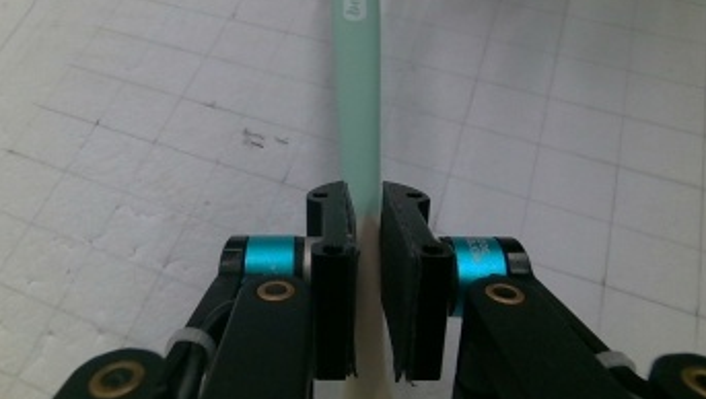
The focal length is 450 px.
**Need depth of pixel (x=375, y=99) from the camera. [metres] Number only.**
0.105

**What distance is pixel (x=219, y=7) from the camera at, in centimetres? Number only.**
16.9

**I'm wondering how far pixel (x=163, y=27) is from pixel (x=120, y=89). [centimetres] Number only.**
3.1

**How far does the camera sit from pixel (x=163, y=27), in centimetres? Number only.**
16.5

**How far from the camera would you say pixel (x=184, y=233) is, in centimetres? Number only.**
13.1

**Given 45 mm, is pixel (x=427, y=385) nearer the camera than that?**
no

